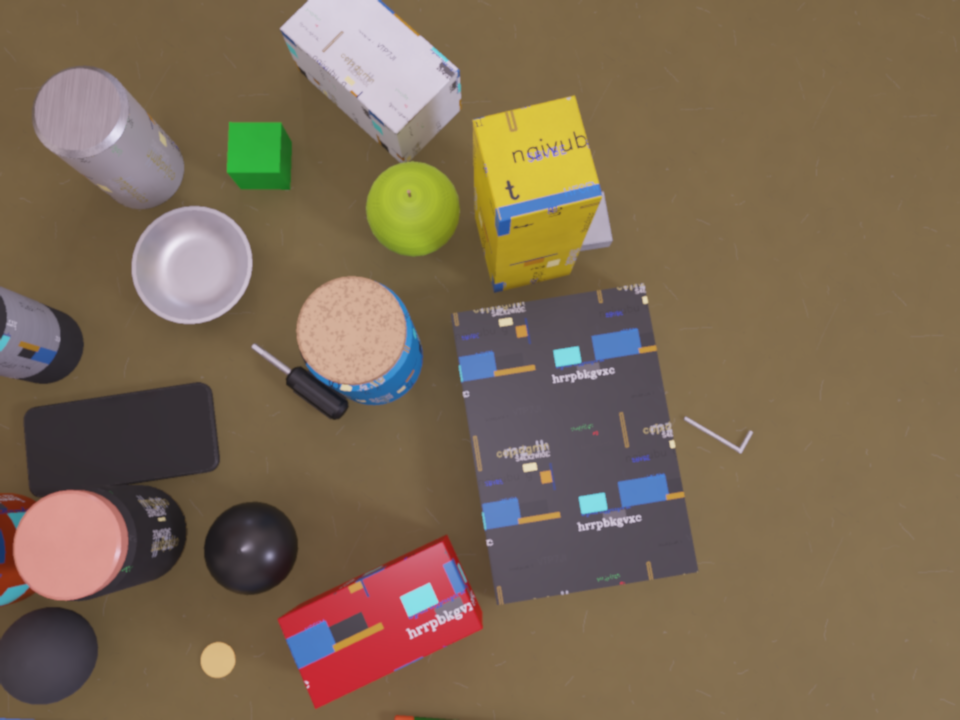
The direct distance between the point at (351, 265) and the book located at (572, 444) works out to 0.226 meters.
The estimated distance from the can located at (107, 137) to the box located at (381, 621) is 0.374 meters.
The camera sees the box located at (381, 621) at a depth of 0.599 meters.
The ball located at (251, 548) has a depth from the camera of 0.617 meters.
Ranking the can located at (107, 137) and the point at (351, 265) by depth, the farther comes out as the point at (351, 265).
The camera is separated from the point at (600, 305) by 0.676 meters.
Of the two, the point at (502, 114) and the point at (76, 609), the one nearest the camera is the point at (502, 114).
